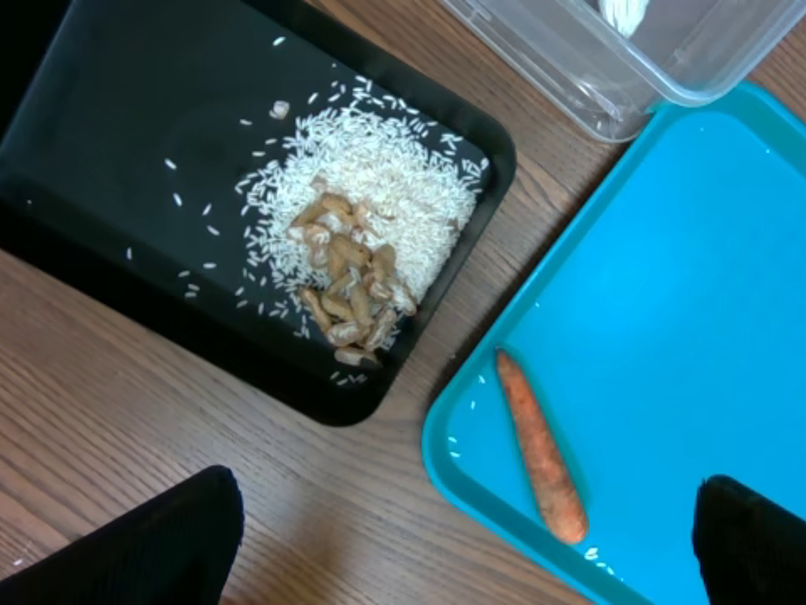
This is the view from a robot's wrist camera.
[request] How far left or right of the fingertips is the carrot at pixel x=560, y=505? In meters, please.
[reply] right by 0.053 meters
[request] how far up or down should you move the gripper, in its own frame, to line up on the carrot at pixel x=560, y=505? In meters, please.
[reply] down by 0.176 meters
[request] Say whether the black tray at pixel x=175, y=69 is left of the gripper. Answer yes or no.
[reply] yes
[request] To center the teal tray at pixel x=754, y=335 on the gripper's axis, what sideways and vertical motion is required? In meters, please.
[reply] right by 0.179 meters; down by 0.096 meters
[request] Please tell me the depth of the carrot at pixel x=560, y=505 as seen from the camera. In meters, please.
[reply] around 0.322 meters
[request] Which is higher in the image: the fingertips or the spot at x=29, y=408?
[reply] the spot at x=29, y=408
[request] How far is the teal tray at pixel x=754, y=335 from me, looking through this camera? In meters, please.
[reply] around 0.342 meters
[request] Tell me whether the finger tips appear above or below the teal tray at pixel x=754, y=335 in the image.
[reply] below
